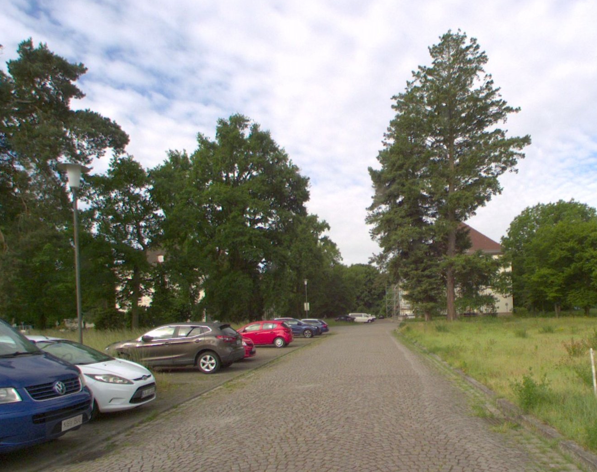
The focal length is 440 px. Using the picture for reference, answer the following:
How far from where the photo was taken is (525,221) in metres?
64.8

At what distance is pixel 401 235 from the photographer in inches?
1674

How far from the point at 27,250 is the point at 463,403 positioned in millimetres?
32417

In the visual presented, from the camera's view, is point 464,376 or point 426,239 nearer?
point 464,376

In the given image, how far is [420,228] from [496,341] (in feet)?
93.9

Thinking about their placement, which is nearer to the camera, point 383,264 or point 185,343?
point 185,343

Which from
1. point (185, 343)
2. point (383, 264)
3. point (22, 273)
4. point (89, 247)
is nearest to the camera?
point (185, 343)

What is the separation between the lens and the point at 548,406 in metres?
5.49

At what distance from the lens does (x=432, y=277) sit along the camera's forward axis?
1741 inches

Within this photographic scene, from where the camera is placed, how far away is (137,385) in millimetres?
8053

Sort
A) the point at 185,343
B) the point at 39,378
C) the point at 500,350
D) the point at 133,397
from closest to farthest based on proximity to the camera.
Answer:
the point at 39,378, the point at 133,397, the point at 185,343, the point at 500,350

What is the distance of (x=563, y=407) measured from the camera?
5314mm

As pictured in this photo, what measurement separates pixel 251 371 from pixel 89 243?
34.1 m

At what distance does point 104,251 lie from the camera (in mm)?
40150

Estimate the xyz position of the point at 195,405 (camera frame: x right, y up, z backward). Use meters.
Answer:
(-2.01, -3.35, -8.84)

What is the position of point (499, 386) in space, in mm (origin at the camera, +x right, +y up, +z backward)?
(3730, -2701, -7380)

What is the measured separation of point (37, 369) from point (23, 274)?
29.6 m

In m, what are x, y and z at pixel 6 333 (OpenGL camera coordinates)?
(-4.00, -1.40, -6.80)

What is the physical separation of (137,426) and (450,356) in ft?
30.8

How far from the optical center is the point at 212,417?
24.5 ft

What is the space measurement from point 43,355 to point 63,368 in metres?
0.76

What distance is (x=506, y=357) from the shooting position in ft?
38.8

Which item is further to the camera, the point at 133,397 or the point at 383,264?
the point at 383,264
